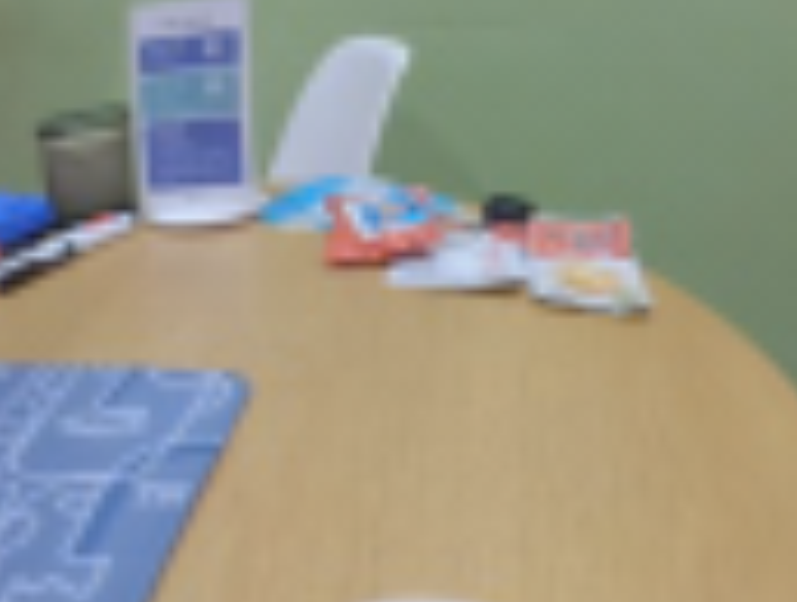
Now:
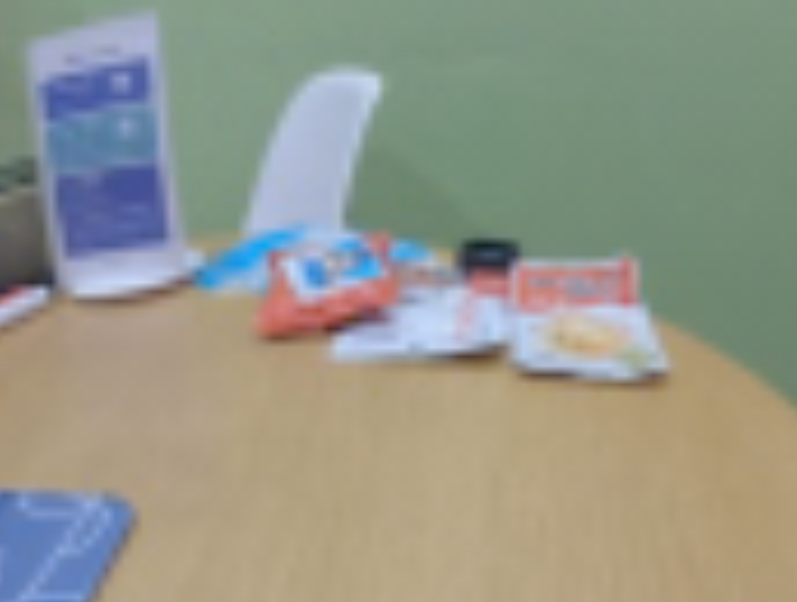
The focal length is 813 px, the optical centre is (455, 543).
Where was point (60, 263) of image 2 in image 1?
[143, 196]
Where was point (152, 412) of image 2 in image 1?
[248, 316]
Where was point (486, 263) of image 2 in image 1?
[507, 216]
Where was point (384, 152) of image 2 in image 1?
[400, 112]
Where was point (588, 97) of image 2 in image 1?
[590, 72]
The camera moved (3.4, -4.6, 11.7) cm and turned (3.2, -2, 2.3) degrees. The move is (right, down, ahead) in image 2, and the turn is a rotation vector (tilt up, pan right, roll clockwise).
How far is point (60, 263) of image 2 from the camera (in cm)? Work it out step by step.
Same point in image 1: (143, 196)
Lens distortion: too large to triangulate
Depth ≈ 51.4 cm
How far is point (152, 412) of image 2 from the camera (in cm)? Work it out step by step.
Same point in image 1: (248, 316)
Lens distortion: too large to triangulate
Depth ≈ 39.3 cm
